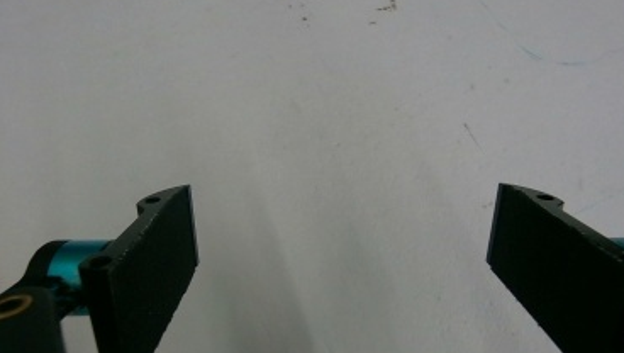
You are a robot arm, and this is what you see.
The camera's distance to point x=89, y=341 comes out to 145 mm.
The depth at point x=195, y=280 is 159 mm.
Measured from the camera, the farther of point x=441, y=316 and point x=477, y=158 is point x=477, y=158.
As far as I can tell, point x=134, y=89 is 198 mm from the camera.
